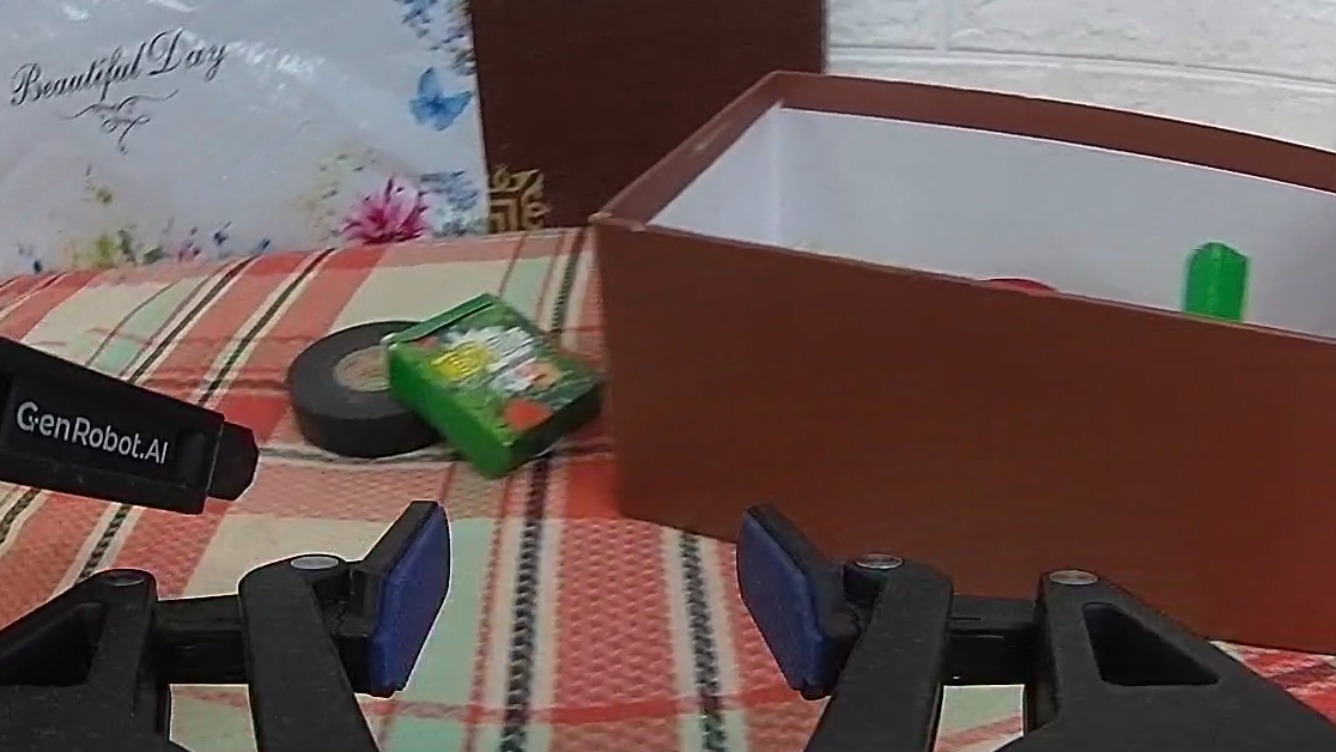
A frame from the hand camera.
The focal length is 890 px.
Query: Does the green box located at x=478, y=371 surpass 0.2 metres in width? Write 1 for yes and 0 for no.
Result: 0
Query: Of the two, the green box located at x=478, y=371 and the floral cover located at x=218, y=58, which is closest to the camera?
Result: The green box.
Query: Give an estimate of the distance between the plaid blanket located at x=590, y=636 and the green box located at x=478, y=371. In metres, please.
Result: It comes to 0.116 metres.
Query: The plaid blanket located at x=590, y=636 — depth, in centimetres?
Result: 23.7 centimetres or so.
